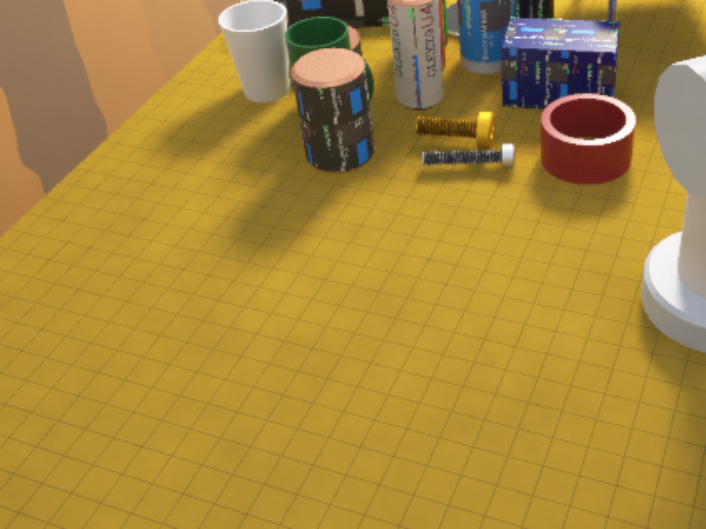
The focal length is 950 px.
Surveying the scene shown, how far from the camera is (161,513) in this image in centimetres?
70.6

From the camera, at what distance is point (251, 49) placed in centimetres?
106.2

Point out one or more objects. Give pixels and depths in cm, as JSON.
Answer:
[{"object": "can", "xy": [334, 109], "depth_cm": 94.1}, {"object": "bolt", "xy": [473, 157], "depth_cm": 96.5}]

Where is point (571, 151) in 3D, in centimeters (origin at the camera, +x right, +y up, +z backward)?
(21.3, 11.1, -91.6)

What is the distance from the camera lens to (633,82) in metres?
1.066

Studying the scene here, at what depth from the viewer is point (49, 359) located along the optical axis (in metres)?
0.839

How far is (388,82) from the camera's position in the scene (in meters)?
1.123

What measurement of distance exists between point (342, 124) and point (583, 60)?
10.53 inches

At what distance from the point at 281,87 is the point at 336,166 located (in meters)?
0.176

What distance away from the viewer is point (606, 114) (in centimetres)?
96.8

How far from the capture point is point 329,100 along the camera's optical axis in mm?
934

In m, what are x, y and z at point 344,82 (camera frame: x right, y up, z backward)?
(-0.008, 0.177, -0.926)

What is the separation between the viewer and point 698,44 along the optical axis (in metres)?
1.114
